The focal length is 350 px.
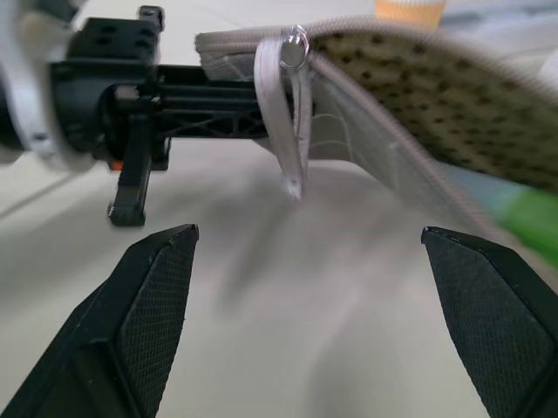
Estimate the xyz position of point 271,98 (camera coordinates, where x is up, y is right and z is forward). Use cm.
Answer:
(4.0, -0.1, 12.3)

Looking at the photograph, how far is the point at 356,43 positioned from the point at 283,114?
0.116 feet

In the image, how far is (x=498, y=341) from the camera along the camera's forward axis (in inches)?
2.69

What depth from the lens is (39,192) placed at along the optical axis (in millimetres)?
227

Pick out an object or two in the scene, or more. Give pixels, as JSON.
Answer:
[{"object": "highlighter", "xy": [524, 217]}, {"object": "white pull cord", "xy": [292, 131]}]

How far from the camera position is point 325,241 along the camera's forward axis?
7.78 inches

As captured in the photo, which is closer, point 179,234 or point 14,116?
point 179,234

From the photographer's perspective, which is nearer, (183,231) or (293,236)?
(183,231)

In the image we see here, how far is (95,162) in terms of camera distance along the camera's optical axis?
0.16 m

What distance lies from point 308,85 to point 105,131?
8.4 centimetres

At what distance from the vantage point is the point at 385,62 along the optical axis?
0.12 metres

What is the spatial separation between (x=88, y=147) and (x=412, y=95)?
135mm

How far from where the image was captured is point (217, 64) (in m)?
0.15

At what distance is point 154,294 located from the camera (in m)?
0.07

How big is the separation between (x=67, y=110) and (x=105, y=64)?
0.92 inches

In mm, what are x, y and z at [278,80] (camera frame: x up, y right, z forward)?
(45, 1, 121)

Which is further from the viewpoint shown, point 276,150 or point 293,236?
point 293,236

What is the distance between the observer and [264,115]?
128 millimetres
